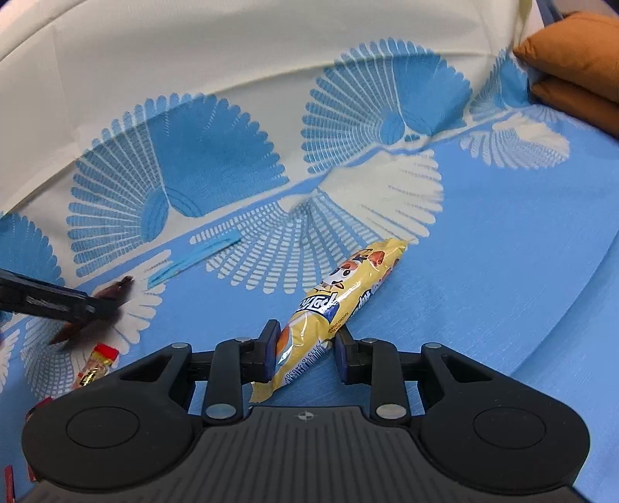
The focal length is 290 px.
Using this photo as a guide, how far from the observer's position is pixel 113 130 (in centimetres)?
23.4

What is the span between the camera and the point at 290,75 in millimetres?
269

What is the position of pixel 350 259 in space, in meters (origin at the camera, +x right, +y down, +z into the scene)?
(0.023, 0.000, 0.153)

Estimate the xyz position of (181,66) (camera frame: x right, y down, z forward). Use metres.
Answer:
(-0.132, -0.202, 0.233)

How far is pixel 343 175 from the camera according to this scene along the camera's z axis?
0.283 m

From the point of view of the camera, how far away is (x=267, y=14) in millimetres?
233

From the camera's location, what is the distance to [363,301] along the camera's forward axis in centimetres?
14.1

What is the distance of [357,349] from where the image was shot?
99mm

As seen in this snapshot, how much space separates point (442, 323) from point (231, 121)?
26.9 cm

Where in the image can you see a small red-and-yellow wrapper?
(97, 364)

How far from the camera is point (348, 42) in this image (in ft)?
0.870

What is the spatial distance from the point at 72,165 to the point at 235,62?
21.2 cm

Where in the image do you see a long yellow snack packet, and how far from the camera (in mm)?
(341, 286), 137 mm

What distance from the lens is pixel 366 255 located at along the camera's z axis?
0.502ft

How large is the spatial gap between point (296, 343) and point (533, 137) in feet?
1.350

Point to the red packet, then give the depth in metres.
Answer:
(116, 290), 0.250 metres

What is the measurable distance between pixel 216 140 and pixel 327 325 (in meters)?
0.237

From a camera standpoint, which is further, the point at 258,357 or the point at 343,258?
the point at 343,258

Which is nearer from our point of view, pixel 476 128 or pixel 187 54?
pixel 187 54

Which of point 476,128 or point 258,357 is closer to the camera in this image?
point 258,357

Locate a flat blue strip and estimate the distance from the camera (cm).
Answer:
(197, 257), 26.2 cm
